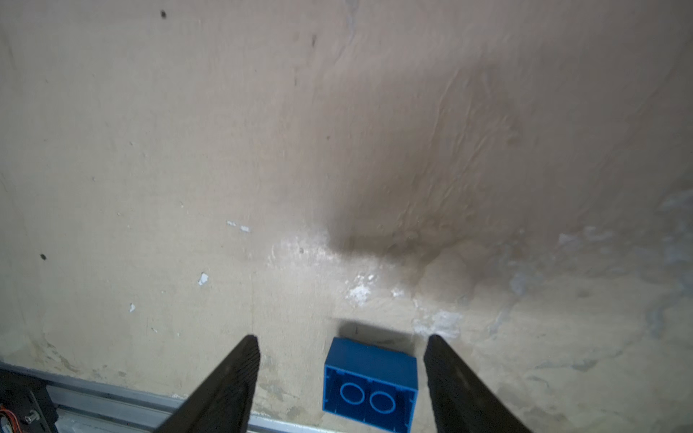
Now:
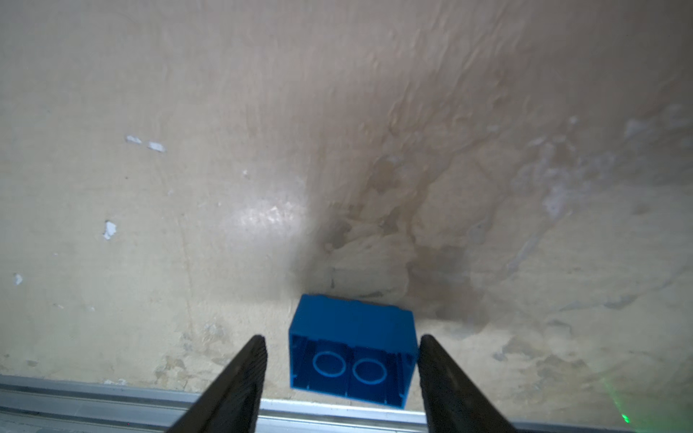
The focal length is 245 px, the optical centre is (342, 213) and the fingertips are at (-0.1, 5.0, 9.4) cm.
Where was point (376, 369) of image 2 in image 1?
[387, 401]
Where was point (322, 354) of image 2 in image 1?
[347, 385]
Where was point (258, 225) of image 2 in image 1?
[305, 284]
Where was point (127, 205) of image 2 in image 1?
[218, 263]
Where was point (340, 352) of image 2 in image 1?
[361, 385]
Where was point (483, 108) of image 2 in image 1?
[459, 220]
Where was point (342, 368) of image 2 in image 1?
[362, 397]
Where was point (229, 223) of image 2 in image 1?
[285, 281]
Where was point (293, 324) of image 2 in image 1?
[327, 359]
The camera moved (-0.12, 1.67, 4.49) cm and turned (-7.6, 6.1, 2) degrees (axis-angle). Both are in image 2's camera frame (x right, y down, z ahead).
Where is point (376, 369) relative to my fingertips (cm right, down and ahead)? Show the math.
Same point in image 1: (387, 401)
Lens distortion: small, but non-square pixels can throw off triangulation
Depth ≈ 9.6 cm
Right of the camera ≈ 1.4 cm
Down from the camera ≈ 5.8 cm
Offset = (right, down, depth) − fingertips = (1.4, 5.8, 9.6) − (-0.1, 5.0, 9.4) = (1.5, 0.8, 0.2) cm
Between the fingers? yes
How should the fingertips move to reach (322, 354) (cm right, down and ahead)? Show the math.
Same point in image 1: (347, 385)
Lens distortion: small, but non-square pixels can throw off triangulation
Depth ≈ 9.5 cm
Right of the camera ≈ -0.8 cm
Down from the camera ≈ 5.1 cm
Offset = (right, down, depth) − fingertips = (-0.8, 5.1, 9.5) − (-0.1, 5.0, 9.4) = (-0.7, 0.1, 0.1) cm
Between the fingers? yes
